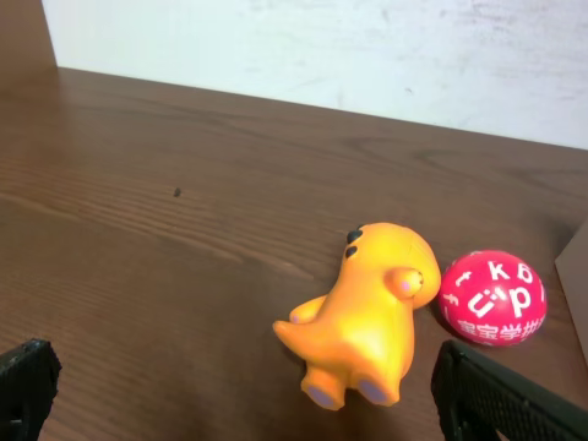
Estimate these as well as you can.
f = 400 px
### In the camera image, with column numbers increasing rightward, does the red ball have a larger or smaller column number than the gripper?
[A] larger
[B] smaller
A

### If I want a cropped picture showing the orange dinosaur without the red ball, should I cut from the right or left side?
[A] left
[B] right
B

